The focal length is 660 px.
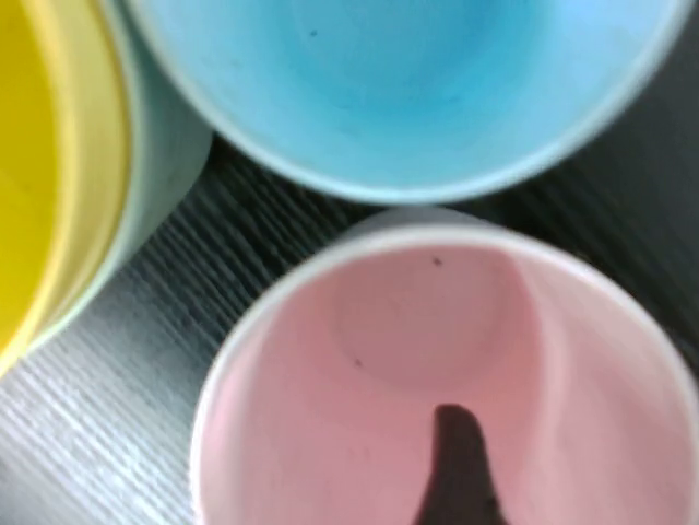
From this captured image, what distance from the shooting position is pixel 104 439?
0.675ft

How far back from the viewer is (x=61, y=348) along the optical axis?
199 millimetres

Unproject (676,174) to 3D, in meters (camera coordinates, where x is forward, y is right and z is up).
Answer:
(0.165, 0.083, 0.024)

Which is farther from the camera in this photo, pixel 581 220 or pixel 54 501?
pixel 54 501

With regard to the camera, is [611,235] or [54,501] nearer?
[611,235]

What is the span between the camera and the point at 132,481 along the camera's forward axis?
209mm

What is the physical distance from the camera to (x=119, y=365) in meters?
0.198

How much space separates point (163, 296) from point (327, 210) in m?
0.054

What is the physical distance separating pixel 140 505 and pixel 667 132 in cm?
18.6

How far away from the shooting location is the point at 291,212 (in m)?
0.181

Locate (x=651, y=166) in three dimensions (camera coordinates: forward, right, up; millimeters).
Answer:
(165, 77, 26)

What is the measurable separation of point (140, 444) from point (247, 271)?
0.067 meters

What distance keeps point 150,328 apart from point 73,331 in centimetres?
2.4

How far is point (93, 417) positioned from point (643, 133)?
17.4cm

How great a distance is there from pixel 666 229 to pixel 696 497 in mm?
84

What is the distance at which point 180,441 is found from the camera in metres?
0.203

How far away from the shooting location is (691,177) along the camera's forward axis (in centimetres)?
16.5

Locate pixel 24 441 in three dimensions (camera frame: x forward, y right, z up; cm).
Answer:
(20.9, -9.9, -5.4)

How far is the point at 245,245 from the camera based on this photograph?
0.602 ft

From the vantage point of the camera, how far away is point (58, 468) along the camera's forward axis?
21.0 centimetres
